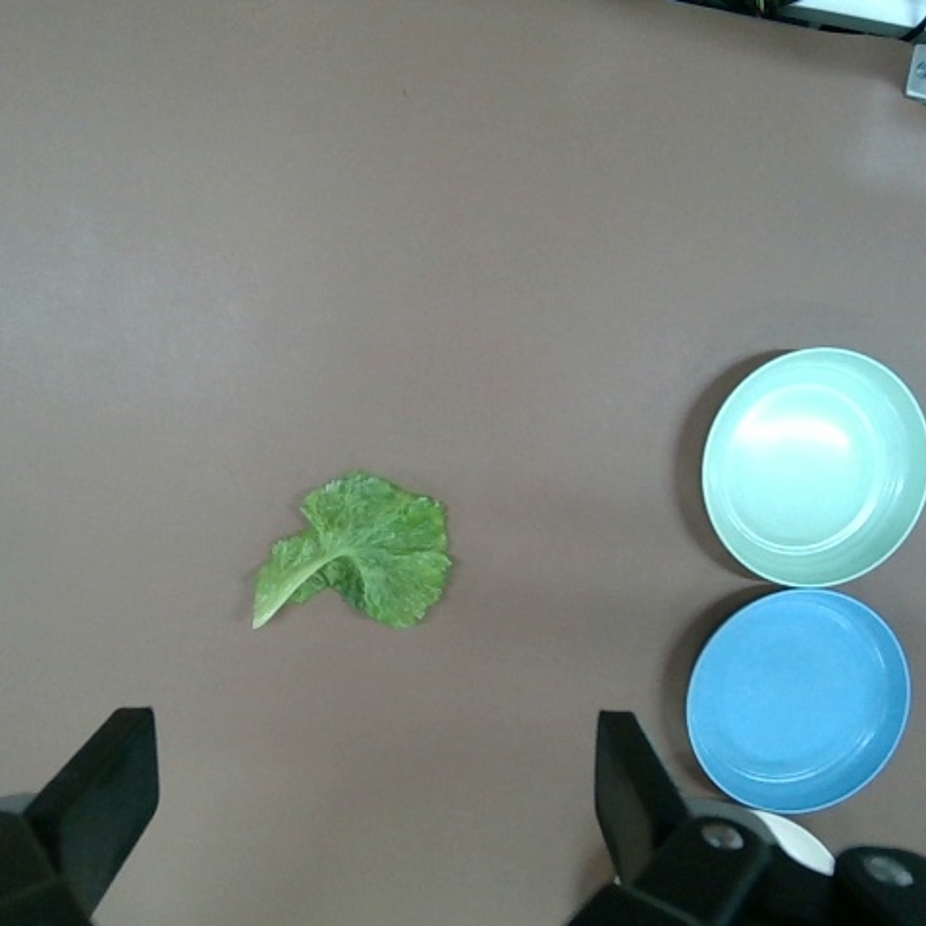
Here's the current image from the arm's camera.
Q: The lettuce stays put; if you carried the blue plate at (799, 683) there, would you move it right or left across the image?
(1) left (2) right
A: (1) left
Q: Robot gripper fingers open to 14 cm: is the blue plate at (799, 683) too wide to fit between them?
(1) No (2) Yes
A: (2) Yes
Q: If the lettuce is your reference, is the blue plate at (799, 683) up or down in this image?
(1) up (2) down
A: (2) down
